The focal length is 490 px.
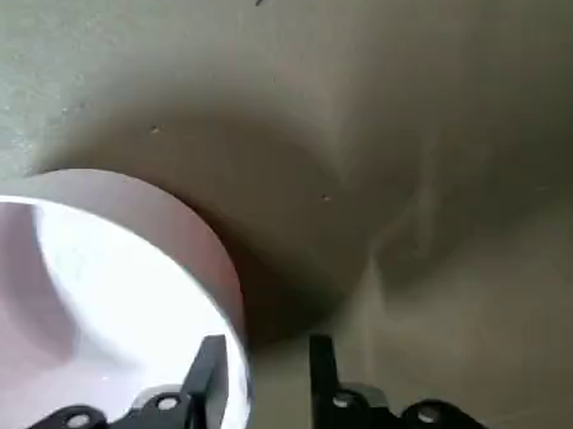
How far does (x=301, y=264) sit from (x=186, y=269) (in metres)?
0.058

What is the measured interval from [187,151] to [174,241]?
0.037 m

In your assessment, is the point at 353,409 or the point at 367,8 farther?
the point at 367,8

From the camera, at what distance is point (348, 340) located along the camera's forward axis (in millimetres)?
190

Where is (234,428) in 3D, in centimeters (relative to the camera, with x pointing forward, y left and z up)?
(15.0, 1.5, -6.3)

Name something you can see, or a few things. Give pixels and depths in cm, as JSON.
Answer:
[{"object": "bowl", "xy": [42, 310], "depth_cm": 19.3}]

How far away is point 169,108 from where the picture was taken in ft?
0.503

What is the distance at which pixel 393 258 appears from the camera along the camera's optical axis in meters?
0.171

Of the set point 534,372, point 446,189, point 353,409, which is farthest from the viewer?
point 534,372

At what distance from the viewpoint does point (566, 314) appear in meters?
0.174

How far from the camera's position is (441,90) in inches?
5.58

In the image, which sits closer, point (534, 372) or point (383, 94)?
point (383, 94)

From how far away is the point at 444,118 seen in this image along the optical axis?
0.478ft

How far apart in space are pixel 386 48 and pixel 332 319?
100 mm

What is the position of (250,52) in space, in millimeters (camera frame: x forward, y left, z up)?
(142, 10, 48)

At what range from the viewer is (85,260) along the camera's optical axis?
182 mm

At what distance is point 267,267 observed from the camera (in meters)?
0.178

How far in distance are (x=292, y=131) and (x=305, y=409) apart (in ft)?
0.400
